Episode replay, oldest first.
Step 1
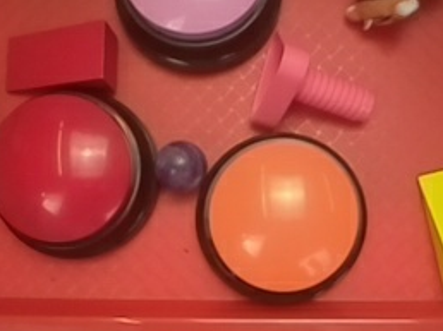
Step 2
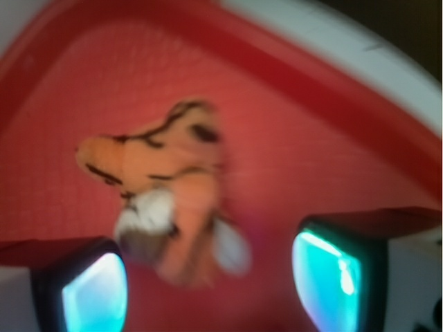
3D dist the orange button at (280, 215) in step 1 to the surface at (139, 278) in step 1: 8.8 cm.
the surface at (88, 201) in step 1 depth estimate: 29.0 cm.
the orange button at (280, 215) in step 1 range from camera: 27.8 cm.
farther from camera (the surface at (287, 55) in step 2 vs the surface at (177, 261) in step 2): The surface at (287, 55) in step 2.
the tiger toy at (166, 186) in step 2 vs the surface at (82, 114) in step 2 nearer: The tiger toy at (166, 186) in step 2.
